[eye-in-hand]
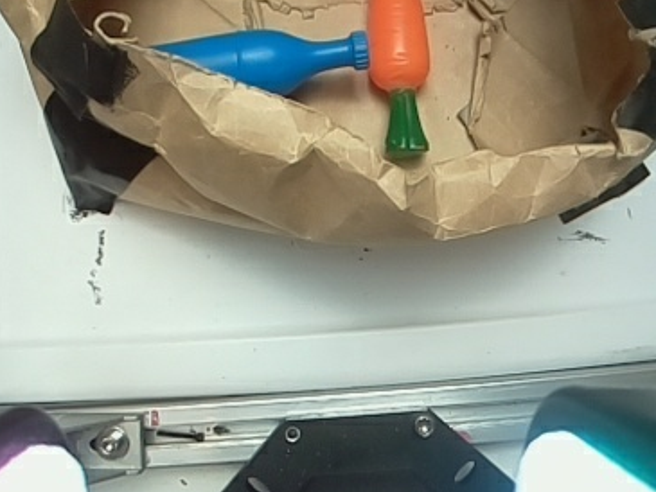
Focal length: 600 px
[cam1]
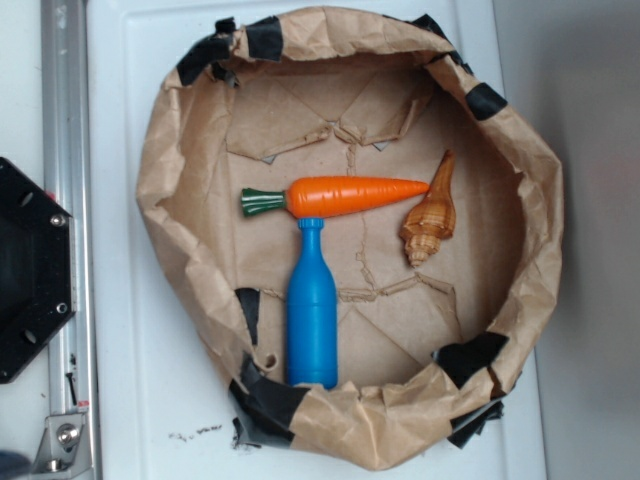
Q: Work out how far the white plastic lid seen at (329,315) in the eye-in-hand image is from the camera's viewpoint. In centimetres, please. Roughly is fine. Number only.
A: 27
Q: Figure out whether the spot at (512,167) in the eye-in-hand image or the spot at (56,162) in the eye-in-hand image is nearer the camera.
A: spot at (512,167) in the eye-in-hand image
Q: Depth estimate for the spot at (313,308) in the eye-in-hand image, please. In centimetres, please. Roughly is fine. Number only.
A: 27
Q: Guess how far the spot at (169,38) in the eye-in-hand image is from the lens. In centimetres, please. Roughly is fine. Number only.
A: 27
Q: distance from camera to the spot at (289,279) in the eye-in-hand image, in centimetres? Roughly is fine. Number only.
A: 27
